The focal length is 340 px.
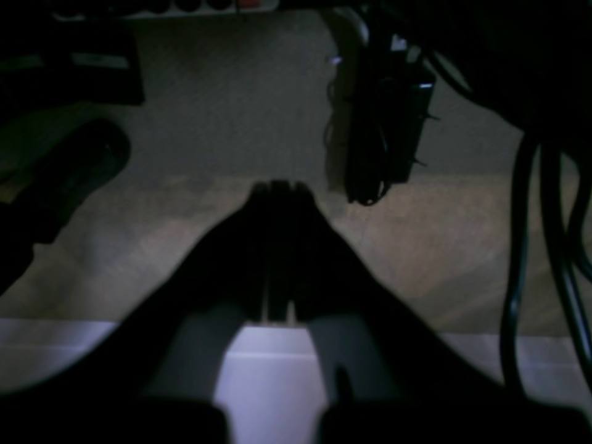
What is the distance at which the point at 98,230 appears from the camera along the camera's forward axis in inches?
23.43

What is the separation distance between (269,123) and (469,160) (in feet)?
1.009

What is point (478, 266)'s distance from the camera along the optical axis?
688 millimetres

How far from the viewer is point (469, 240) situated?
640 millimetres

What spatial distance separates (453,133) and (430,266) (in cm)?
29.0

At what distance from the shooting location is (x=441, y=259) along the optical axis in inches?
26.52

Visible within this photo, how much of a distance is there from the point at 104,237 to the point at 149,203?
135 mm

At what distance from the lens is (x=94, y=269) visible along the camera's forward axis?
0.664 metres

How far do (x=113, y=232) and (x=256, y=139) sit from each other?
0.333 meters

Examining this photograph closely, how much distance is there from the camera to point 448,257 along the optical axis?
26.33 inches

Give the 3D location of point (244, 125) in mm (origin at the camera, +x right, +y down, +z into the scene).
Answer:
(-74, -136, 470)

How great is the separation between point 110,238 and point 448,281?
68.1 centimetres

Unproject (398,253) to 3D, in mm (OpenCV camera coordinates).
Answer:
(195, 60, 657)

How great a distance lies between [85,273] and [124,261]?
103mm

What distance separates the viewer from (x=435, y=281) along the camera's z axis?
0.716 meters

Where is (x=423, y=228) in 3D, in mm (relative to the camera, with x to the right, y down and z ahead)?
(226, 12, 617)

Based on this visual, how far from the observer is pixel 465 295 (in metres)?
0.746

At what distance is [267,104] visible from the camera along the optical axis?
0.452 metres
